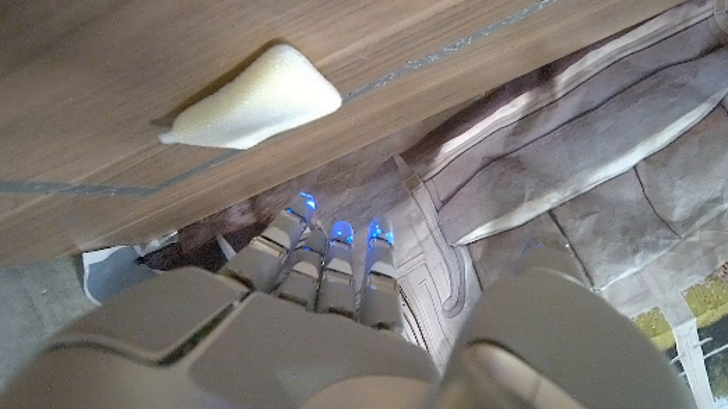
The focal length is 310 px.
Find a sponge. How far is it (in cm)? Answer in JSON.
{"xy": [281, 95], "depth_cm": 19.7}
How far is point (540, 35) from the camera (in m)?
0.36
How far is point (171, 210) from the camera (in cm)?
42.7
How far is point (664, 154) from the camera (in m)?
0.55
